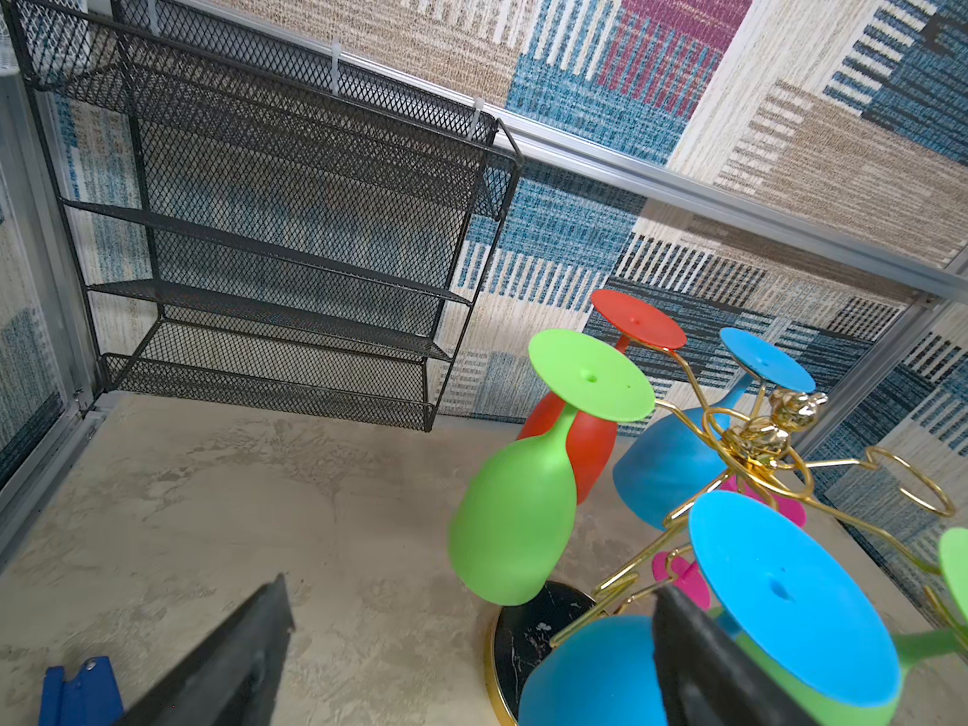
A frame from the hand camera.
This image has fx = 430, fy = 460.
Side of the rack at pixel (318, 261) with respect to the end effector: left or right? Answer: Left
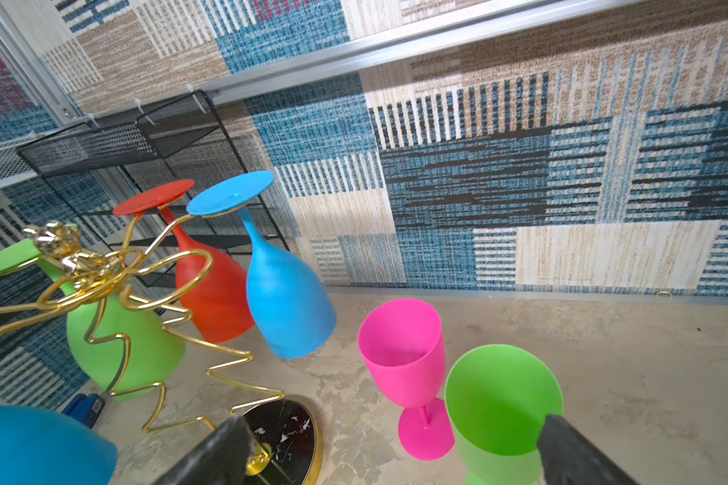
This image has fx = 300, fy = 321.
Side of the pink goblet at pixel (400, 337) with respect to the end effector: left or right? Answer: Right
